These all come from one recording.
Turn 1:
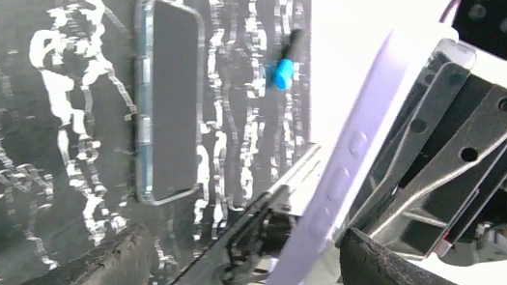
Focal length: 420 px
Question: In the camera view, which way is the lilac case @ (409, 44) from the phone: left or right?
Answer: right

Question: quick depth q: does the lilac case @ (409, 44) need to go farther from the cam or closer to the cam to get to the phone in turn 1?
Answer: farther

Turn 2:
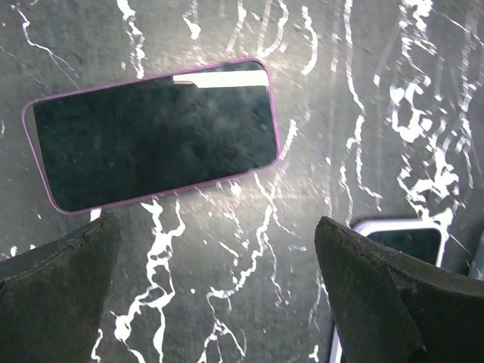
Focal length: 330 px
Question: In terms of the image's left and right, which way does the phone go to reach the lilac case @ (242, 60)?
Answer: right

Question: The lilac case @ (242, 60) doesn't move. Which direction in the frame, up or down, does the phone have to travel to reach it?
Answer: up

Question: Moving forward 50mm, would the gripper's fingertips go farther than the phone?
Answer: no

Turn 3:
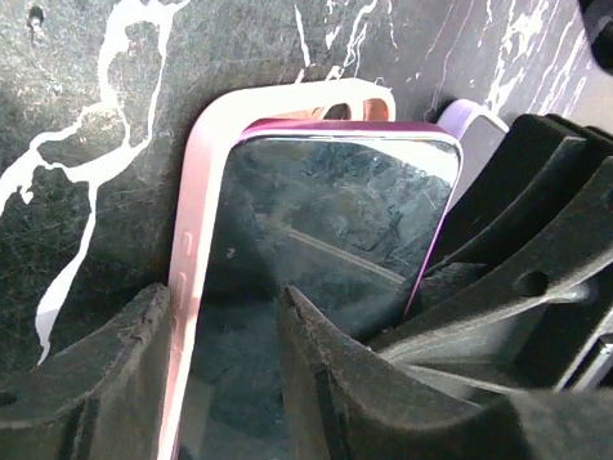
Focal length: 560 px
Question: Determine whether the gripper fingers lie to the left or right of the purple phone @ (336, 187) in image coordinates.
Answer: left

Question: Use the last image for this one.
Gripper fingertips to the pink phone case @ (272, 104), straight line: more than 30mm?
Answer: yes

